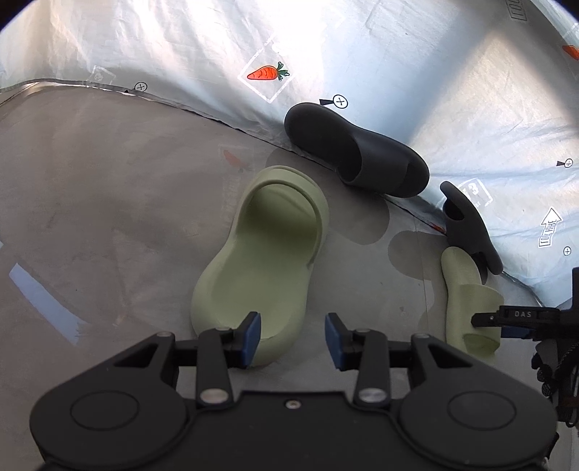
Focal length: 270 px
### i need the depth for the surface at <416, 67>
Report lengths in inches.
It's roughly 12.9 in from the lens.

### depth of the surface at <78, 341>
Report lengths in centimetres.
16.5 cm from the camera.

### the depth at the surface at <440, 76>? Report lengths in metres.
I'd estimate 0.325 m.

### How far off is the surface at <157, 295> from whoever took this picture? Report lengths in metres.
0.223 m.

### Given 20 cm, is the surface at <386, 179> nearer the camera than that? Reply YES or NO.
NO

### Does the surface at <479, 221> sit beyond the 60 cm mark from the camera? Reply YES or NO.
NO

